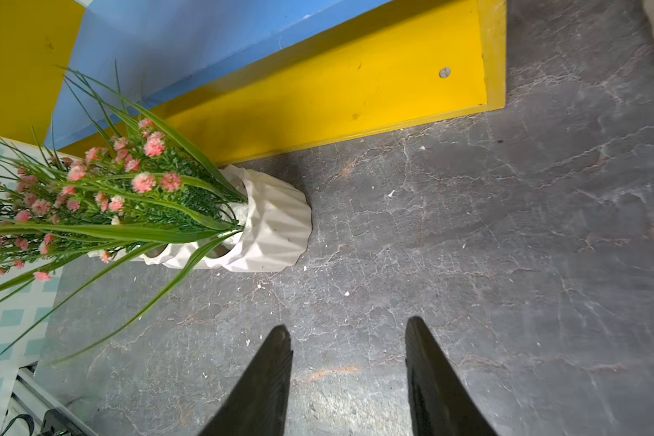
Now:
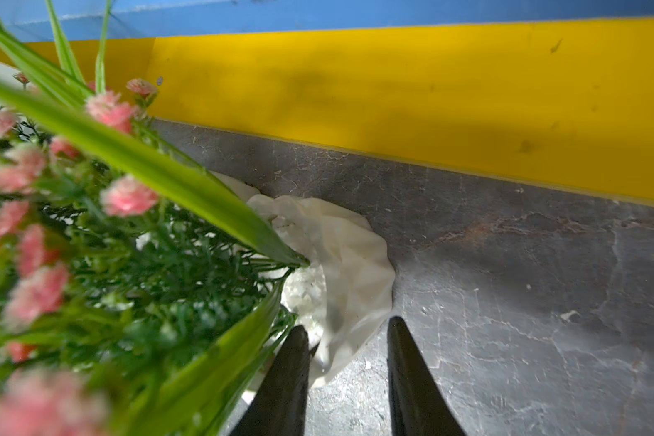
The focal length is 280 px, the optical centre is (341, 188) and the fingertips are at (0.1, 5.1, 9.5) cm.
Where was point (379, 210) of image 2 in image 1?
[299, 178]
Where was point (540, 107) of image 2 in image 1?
[358, 95]
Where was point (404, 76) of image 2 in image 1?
[298, 101]
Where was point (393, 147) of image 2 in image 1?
[298, 139]
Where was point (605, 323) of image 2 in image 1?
[406, 190]
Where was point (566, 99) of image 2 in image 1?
[367, 88]
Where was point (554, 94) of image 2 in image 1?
[362, 88]
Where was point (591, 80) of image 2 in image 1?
[375, 76]
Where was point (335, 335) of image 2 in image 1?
[274, 233]
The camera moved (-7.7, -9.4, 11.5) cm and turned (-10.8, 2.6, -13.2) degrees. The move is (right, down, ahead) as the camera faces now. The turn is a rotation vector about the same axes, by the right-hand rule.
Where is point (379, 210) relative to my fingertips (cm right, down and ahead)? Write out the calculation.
Same point in image 1: (299, 178)
Lens distortion: small
Corrected for the turn = (299, 178) rotated by (10.8, -2.6, 13.2) degrees = (294, 113)
Shift in y = 113 - 210 = -97 px
Pixels from centre = 113 - 188 = -75 px
Depth = (focal length * move down - pixels from centre * move ahead) / shift = (280 * (-9.4) - (-75) * 11.5) / (-97) = (-2632 - (-862.5)) / (-97) = -1769.5 / (-97) = 18.2 cm
Right of the camera = (x - centre x) * depth / focal length = (379 - 341) * 18.2 / 280 = 2.5 cm
Down from the camera = (y - centre y) * depth / focal length = (210 - 188) * 18.2 / 280 = 1.4 cm
Offset = (right, down, depth) - fingertips = (2.5, 1.4, 18.2) - (0.1, 5.1, 9.5) = (2.4, -3.7, 8.7) cm
Is that point where the fingertips would close? no
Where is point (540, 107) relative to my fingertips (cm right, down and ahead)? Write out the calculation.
Same point in image 1: (358, 95)
Lens distortion: small
Corrected for the turn = (358, 95) rotated by (10.8, -2.6, 13.2) degrees = (375, 38)
Shift in x = 375 - 540 = -165 px
Pixels from centre = 375 - 341 = 34 px
Depth = (focal length * move right - pixels from centre * move ahead) / shift = (280 * (-7.7) - 34 * 11.5) / (-165) = (-2156 - 391) / (-165) = -2547 / (-165) = 15.4 cm
Right of the camera: about 11.0 cm
Down from the camera: about -4.2 cm
Offset = (right, down, depth) - fingertips = (11.0, -4.2, 15.4) - (0.1, 5.1, 9.5) = (10.9, -9.3, 5.9) cm
Is that point where the fingertips would close? no
